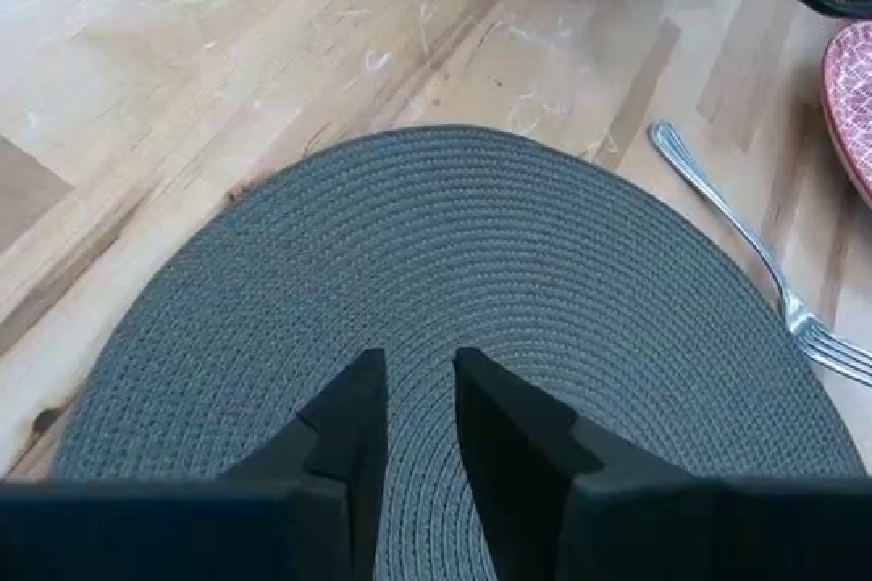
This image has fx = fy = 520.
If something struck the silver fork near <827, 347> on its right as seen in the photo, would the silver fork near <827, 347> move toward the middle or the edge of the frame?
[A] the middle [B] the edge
A
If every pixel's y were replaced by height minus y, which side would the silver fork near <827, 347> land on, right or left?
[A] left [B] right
B
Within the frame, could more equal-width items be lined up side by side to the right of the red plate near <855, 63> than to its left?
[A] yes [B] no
B
